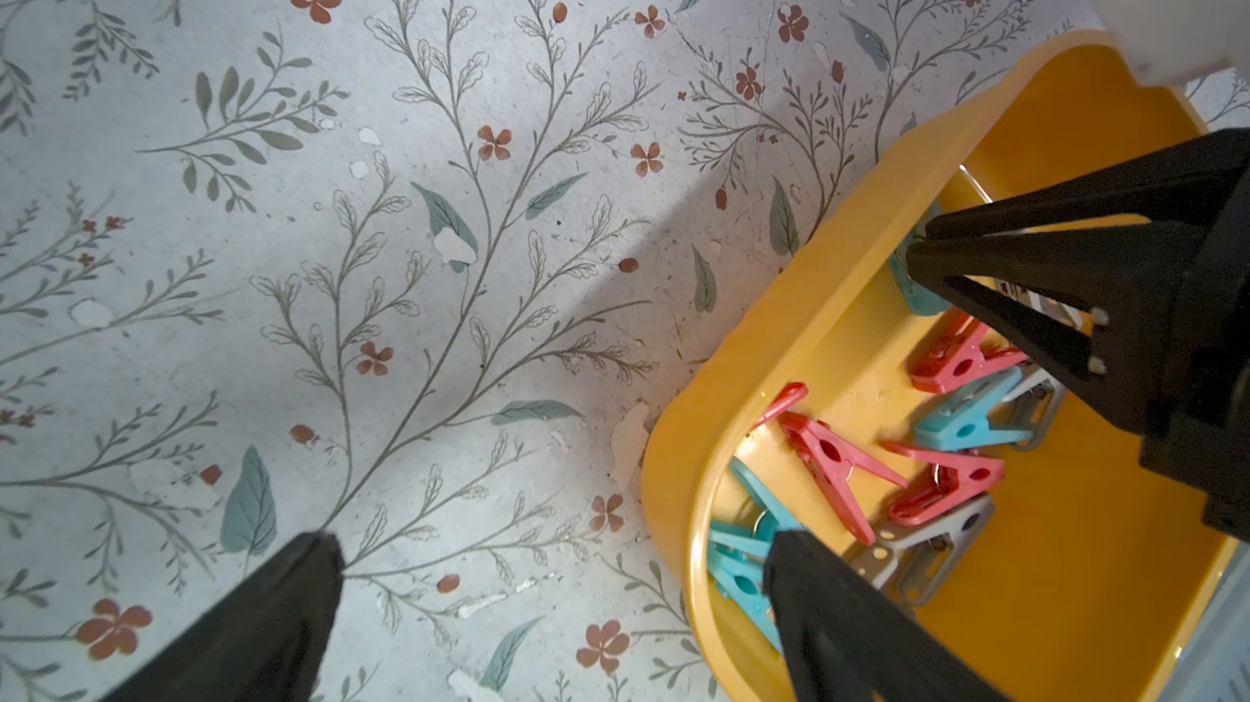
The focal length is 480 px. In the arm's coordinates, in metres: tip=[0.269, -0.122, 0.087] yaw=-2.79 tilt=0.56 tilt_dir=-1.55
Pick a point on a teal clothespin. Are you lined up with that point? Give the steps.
Teal clothespin: pixel (957, 428)
Going straight down, the gripper lands at: (532, 443)
Error right in the picture: about 0.178 m
Error up in the picture: about -0.002 m
Picture right, in the arm's axes = (cos(yaw), sin(yaw)) = (cos(-2.79), sin(-2.79)) = (-0.939, -0.344)
Picture up, in the arm's axes = (-sin(yaw), cos(yaw)) = (0.344, -0.939)
Move = error right * picture right + error up * picture up = 0.178 * (-0.939, -0.344) + (-0.002) * (0.344, -0.939) = (-0.168, -0.059) m
New position = tip + move = (0.269, -0.122) + (-0.168, -0.059) = (0.101, -0.181) m
Distance to move = sqrt((-0.168)^2 + (-0.059)^2) = 0.178 m
Lined up (within 0.02 m)? 0.178 >= 0.02, so no
